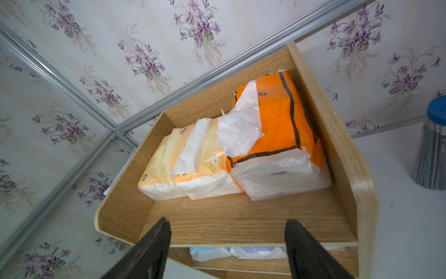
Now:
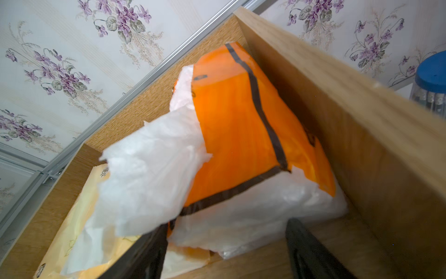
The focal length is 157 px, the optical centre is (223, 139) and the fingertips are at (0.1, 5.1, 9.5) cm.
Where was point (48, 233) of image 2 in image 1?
[145, 160]
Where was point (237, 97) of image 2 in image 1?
[282, 110]
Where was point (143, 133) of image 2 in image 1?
[235, 115]
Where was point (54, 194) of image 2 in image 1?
[148, 139]
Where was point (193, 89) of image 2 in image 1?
[259, 100]
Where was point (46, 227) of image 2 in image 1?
[144, 156]
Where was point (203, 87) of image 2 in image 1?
[265, 100]
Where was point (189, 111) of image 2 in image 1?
[256, 110]
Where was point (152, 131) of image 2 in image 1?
[239, 115]
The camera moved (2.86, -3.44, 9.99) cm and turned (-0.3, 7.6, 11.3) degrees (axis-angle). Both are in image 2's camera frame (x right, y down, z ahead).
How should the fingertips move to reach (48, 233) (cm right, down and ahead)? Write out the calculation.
Same point in image 1: (145, 160)
Lens distortion: small
Without the rotation = (145, 160) rotated by (0.3, -7.6, -11.3) degrees = (123, 179)
Parallax in x = 123 - 48 = 75 px
Pixels from centre = 123 - 223 = -100 px
Depth = (focal length * move right - pixels from centre * move ahead) / parallax = (157 * 2.86 - (-100) * 9.99) / 75 = (449.02 - (-999)) / 75 = 1448.02 / 75 = 19.3 cm
Right of the camera ≈ -21.6 cm
Down from the camera ≈ 10.9 cm
Offset = (right, down, depth) - fingertips = (-21.6, 10.9, 19.3) - (0.1, 5.1, 9.5) = (-21.7, 5.8, 9.8) cm
Between the fingers? no
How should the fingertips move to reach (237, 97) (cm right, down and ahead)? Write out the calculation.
Same point in image 1: (282, 110)
Lens distortion: small
Without the rotation = (282, 110) rotated by (0.3, -7.6, -11.3) degrees = (253, 102)
Parallax in x = 253 - 237 = 16 px
Pixels from centre = 253 - 223 = 30 px
Depth = (focal length * move right - pixels from centre * move ahead) / parallax = (157 * 2.86 - 30 * 9.99) / 16 = (449.02 - 299.7) / 16 = 149.32 / 16 = 9.3 cm
Right of the camera ≈ 0.9 cm
Down from the camera ≈ -2.3 cm
Offset = (right, down, depth) - fingertips = (0.9, -2.3, 9.3) - (0.1, 5.1, 9.5) = (0.8, -7.4, -0.2) cm
Between the fingers? no
